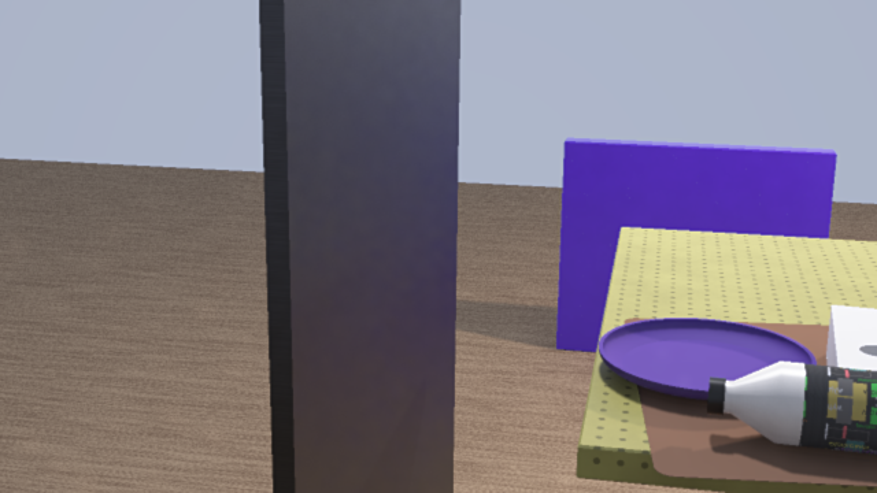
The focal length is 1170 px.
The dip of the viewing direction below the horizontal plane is 15 degrees.
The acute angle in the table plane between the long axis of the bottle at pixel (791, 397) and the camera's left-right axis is 14 degrees.
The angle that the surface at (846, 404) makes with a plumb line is 28 degrees.
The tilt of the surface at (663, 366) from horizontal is 0 degrees.
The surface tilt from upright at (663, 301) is 90 degrees.
